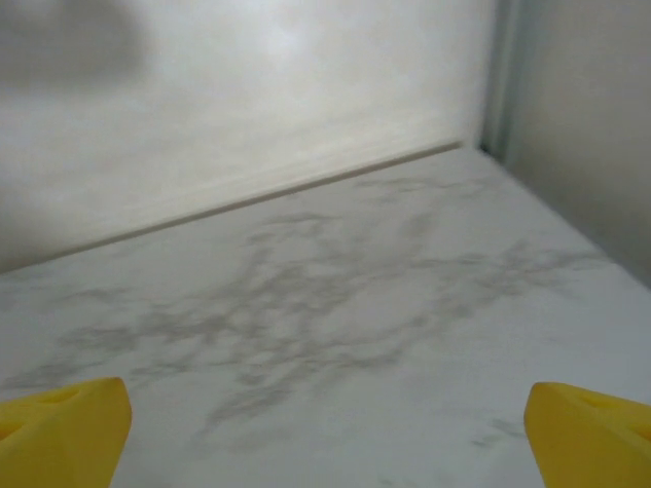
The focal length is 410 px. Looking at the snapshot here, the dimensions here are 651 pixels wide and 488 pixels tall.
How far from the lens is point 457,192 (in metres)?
0.473

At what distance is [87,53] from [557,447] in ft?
1.455

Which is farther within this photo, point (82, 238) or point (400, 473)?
point (82, 238)

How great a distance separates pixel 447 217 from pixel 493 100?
190 millimetres

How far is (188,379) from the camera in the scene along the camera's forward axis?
0.333m

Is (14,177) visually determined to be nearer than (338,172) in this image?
Yes

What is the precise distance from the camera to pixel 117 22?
0.358 m

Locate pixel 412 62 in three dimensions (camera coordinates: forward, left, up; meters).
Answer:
(0.466, -0.101, 0.210)

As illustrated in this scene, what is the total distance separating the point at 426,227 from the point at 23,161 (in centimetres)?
42.0

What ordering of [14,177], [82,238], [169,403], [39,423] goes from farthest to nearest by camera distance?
[82,238], [14,177], [169,403], [39,423]

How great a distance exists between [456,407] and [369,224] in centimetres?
21.8

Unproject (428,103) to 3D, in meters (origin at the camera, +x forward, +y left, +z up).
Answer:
(0.506, -0.129, 0.176)

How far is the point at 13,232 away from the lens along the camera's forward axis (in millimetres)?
446

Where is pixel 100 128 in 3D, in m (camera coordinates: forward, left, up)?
(0.409, 0.229, 0.117)

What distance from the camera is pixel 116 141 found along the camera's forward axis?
0.421 m

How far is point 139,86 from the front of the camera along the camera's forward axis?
1.299 ft

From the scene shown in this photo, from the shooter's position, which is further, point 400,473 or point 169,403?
point 169,403

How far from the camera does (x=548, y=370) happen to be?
0.301 metres

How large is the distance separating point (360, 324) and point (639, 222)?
28.1 centimetres

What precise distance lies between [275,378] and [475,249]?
23.1 cm

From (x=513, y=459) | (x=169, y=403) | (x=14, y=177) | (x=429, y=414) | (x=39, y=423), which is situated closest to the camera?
(x=39, y=423)

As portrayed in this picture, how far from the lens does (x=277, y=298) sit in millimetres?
387

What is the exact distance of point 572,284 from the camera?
1.172 feet
